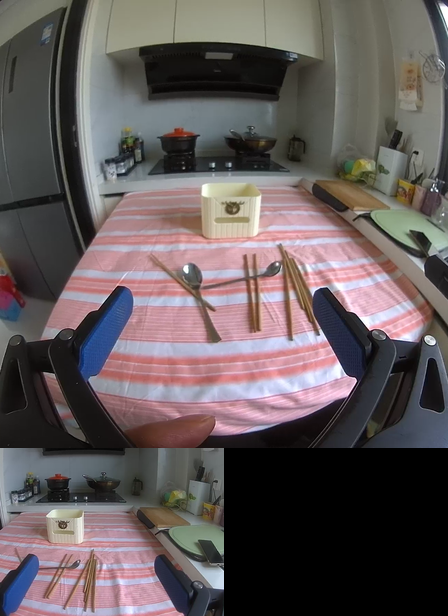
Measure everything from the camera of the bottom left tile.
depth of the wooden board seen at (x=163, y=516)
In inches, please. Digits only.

29.2

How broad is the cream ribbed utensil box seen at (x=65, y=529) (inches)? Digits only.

6.5

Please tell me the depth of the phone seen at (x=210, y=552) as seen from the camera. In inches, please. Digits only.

14.4

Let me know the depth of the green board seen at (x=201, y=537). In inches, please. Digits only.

19.3

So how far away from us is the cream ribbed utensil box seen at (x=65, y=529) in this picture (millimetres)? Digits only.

591

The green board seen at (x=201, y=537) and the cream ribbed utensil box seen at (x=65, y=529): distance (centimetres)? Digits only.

60.9

